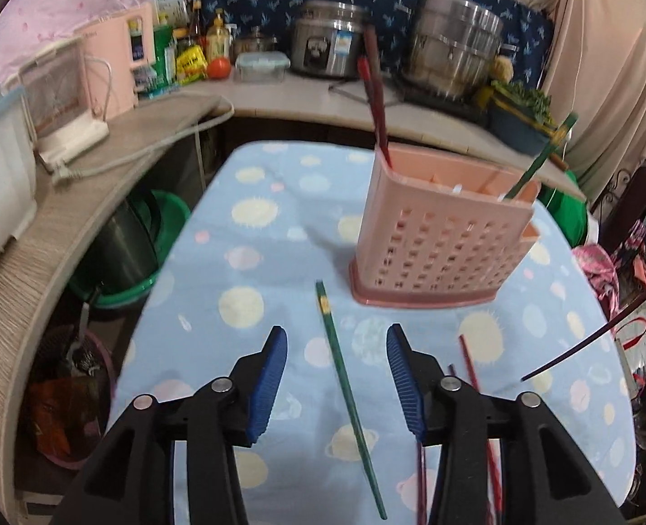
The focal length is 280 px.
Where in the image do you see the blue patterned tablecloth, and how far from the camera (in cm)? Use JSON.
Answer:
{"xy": [262, 245], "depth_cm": 31.9}

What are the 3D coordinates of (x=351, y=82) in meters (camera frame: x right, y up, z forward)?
(0.084, 0.560, 0.732)

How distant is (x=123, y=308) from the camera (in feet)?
1.38

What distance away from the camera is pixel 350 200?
15.46 inches

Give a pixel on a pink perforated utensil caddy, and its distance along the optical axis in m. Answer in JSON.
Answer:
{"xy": [443, 236], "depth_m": 0.211}

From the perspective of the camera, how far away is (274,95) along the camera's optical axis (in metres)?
0.57

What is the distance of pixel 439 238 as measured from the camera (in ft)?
0.69

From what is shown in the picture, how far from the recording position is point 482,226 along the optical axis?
197 mm

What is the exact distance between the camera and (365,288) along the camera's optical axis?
0.27 meters

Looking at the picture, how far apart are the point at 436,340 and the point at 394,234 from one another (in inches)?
4.98

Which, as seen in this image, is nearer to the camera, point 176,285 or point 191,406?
point 191,406

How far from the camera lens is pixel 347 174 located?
0.44 metres

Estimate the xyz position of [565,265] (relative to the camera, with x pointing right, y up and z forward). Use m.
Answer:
(0.434, -0.008, 0.359)

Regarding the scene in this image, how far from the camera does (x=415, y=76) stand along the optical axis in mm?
642

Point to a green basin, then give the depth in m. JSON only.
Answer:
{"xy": [173, 217], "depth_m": 0.603}

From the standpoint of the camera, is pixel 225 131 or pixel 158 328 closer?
pixel 158 328

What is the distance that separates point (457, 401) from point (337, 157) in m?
0.47

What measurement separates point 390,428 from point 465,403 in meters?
0.17

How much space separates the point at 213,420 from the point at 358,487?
0.18 metres

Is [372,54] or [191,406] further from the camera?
[372,54]
